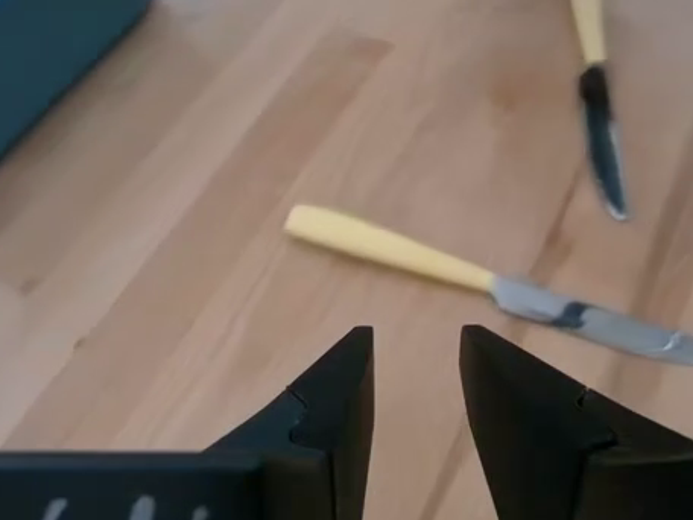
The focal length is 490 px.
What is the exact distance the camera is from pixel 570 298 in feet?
0.761

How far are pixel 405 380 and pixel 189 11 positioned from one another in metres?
0.309

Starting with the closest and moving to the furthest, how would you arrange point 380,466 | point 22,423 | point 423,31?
point 380,466 < point 22,423 < point 423,31

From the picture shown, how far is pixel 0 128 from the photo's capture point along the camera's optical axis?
30.7cm

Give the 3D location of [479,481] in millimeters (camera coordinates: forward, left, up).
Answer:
(204, -56, -93)

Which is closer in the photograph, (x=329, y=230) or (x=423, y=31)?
(x=329, y=230)

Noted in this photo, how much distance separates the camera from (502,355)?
0.086 metres

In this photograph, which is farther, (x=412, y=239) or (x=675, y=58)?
(x=675, y=58)

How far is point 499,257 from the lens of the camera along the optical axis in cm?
24.7

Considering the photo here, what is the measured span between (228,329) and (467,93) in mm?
196

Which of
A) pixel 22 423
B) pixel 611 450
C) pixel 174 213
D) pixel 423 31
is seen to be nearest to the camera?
pixel 611 450

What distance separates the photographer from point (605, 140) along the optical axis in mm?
268

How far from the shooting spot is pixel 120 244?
0.927ft

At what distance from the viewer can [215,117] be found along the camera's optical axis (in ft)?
1.034

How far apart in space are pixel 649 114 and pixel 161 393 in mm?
302

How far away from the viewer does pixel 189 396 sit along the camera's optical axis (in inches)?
9.36

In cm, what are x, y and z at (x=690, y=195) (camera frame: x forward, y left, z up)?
(24.7, -18.0, 3.4)

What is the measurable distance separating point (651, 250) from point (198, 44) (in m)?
0.313

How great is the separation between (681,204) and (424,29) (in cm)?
19.1

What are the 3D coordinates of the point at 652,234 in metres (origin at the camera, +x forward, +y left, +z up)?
(0.241, -0.155, 0.013)

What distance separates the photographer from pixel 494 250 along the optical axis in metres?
0.249

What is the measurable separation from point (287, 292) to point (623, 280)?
16.7 cm

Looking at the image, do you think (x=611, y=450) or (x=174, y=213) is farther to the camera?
(x=174, y=213)
